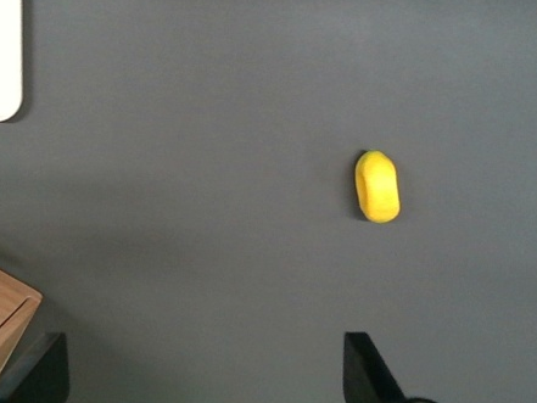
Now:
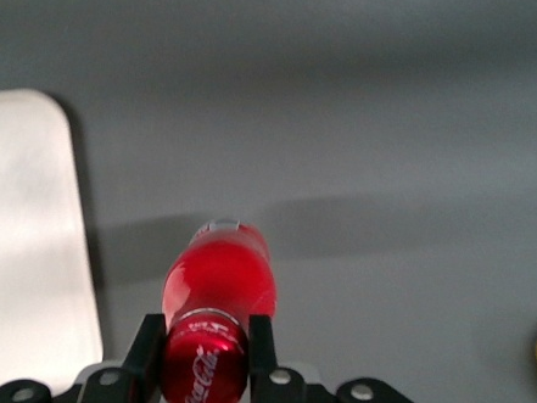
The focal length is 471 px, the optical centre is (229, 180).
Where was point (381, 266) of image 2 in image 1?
[242, 74]
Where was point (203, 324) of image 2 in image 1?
moved
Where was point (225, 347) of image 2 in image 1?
moved
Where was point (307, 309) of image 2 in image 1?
[180, 98]
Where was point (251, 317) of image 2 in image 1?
on the gripper
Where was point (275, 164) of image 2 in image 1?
out of view
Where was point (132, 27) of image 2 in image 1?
out of view
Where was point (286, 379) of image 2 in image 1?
on the gripper
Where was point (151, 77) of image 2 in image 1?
out of view
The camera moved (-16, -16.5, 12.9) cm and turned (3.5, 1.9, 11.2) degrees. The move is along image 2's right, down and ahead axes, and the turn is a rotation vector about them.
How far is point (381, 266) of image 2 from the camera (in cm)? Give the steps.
In image 1: (242, 74)
Lens distortion: small
With the camera's turn undone = (242, 74) rotated by (-3.5, -1.9, -11.2) degrees = (209, 105)
Disparity in x = 209 - 381 = -172 px
Pixels from centre = 209 - 229 = -20 px
Depth = (focal length · move right - pixels from centre · move ahead) / disparity = (471 · (-16) - (-20) · 12.9) / (-172) = (-7536 - (-258)) / (-172) = -7278 / (-172) = 42.3 cm
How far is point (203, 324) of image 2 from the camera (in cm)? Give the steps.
In image 1: it moved, so can't triangulate
Depth by eye ≈ 13.3 cm
